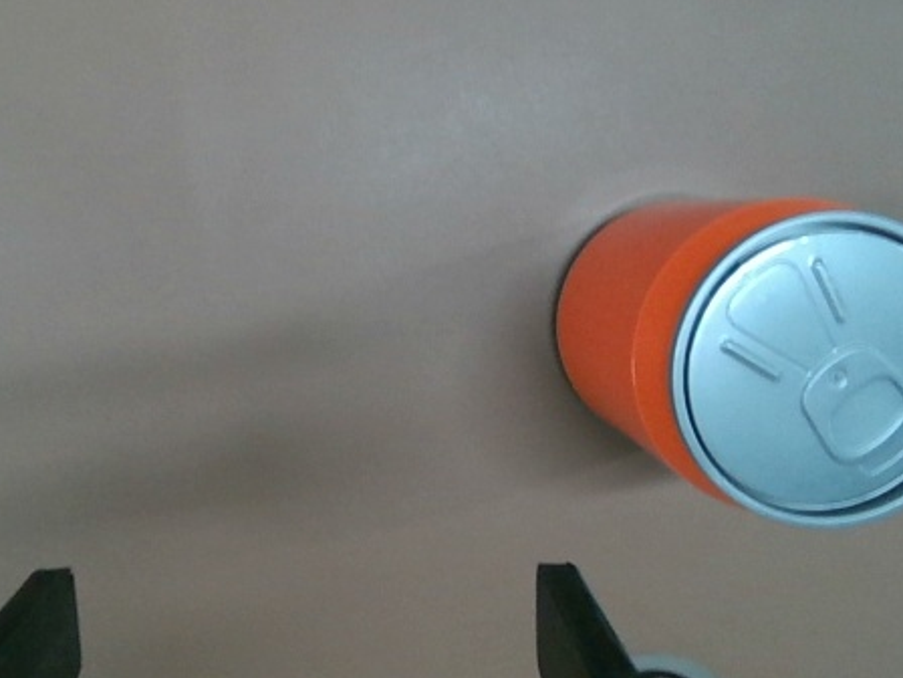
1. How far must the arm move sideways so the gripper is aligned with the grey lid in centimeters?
25.8 cm right.
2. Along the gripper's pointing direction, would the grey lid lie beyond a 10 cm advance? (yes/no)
Yes.
